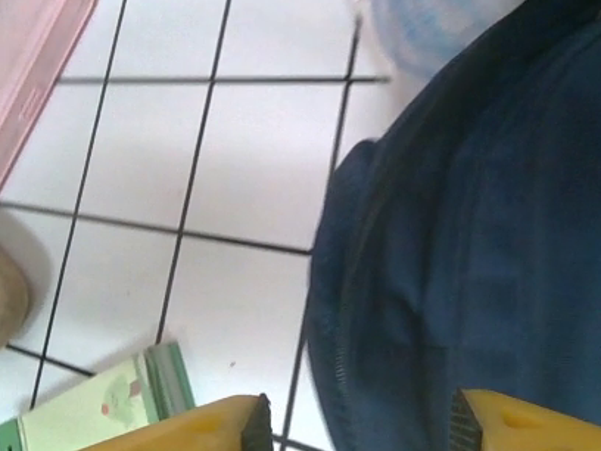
Operator: What direction, left or right, puts the gripper in line with the pencil case located at (18, 44)?
Robot: Looks like left.
Operator: does the large navy-blue fabric backpack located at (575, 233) fall within 6 in of gripper tips
Robot: yes
Operator: In order to align with the pale green notepad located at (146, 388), should the arm translate left or right?
Robot: My answer: left.
Operator: Quick one: depth of the pencil case located at (18, 44)?
Robot: Roughly 16.8 in.
